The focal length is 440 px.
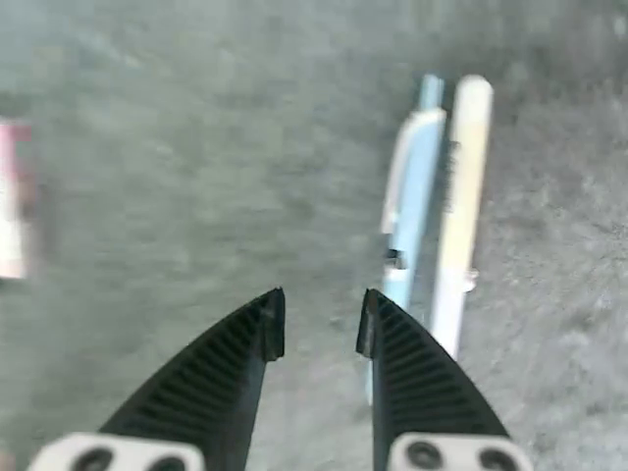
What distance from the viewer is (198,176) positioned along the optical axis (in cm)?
17.1

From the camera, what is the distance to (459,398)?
0.291ft

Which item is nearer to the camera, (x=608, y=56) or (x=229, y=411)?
(x=229, y=411)

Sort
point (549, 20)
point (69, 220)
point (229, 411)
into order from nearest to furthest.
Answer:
1. point (229, 411)
2. point (549, 20)
3. point (69, 220)

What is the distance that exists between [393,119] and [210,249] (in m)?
0.090

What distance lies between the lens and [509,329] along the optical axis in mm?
204

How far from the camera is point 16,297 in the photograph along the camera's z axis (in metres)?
0.190

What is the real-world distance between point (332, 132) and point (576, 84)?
0.090 metres

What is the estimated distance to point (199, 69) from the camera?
0.156 meters

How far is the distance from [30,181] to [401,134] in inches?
5.63

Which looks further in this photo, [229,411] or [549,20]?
[549,20]

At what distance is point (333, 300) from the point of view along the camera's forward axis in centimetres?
19.6

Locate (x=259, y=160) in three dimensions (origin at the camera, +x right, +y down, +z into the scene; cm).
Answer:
(-2.5, -2.9, 17.0)

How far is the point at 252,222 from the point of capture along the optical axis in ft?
0.590

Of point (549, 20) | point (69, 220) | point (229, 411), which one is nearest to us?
point (229, 411)

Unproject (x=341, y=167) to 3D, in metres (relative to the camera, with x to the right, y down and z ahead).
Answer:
(0.007, -0.027, 0.171)

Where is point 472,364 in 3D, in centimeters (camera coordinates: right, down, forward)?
(7.1, 6.1, 21.1)

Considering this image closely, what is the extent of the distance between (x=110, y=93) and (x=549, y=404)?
0.242 m

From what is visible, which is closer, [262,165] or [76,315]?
[262,165]

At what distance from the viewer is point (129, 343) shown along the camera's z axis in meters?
0.201

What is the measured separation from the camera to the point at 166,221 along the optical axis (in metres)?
0.178

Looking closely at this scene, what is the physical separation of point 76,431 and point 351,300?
0.153 metres

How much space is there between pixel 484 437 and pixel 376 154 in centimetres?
11.4
